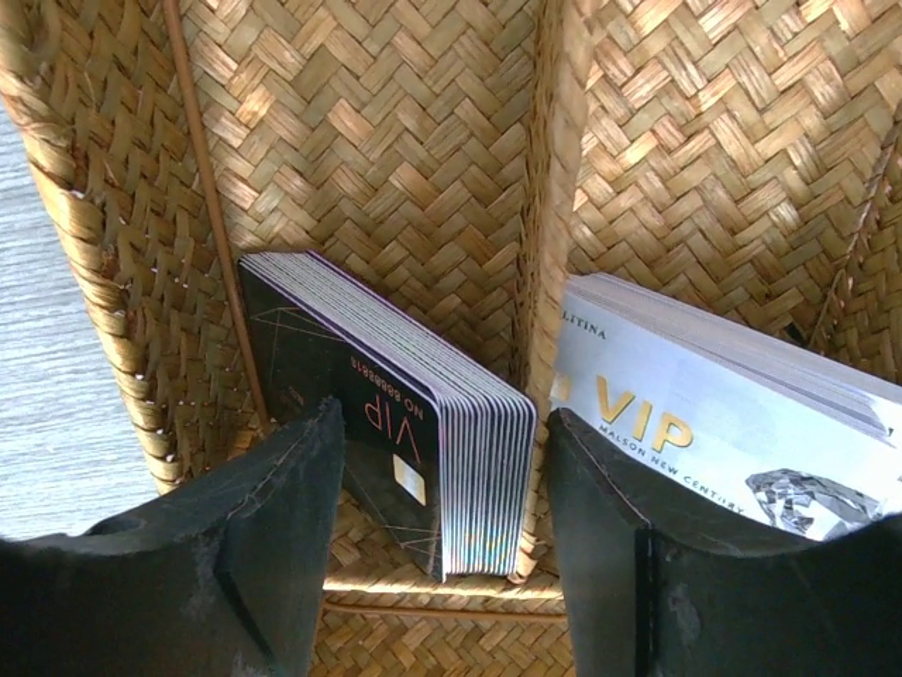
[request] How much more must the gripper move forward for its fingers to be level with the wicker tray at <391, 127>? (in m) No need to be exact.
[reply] 0.05 m.
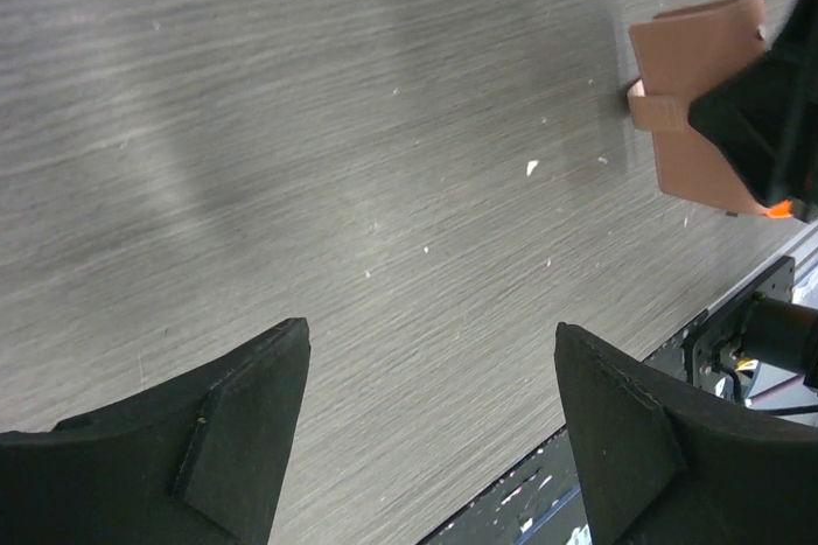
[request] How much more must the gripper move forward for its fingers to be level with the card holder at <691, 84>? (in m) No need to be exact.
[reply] 0.16 m.
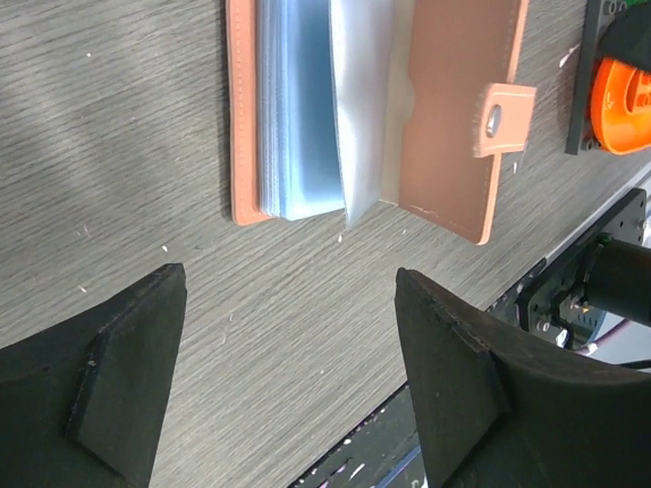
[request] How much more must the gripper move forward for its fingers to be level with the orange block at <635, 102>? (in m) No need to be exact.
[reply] 0.21 m.
